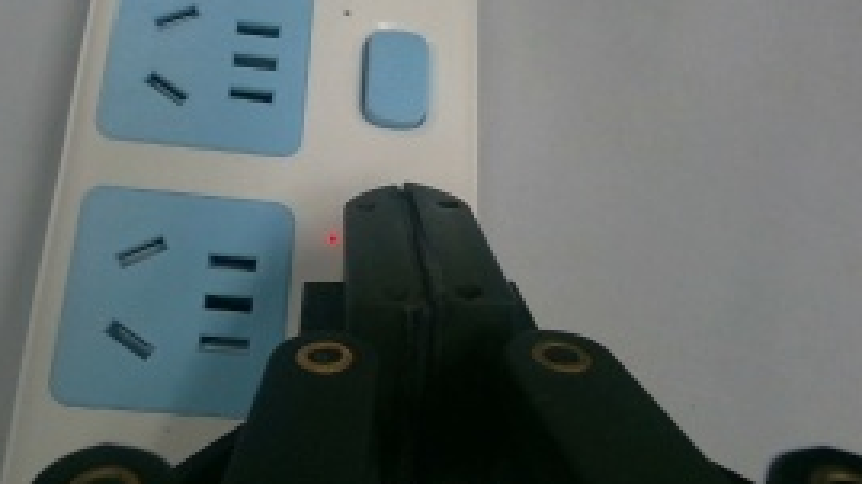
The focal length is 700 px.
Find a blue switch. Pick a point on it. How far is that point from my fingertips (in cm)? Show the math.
Where the fingertips would meet: at (396, 245), depth ≈ 11.4 cm
Blue switch: at (395, 78), depth ≈ 12.3 cm
Forward = object depth - fingertip depth = 12.3 - 11.4 = 0.9 cm
Right of the fingertips ≈ 0.1 cm
Down from the fingertips ≈ -2.9 cm
Straight-line distance = √(forward² + right² + down²) = √(0.9² + 0.1² + (-2.9)²) = 3.0 cm
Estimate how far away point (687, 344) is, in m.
0.149
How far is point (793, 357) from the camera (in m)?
0.151
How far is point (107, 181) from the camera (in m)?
0.113
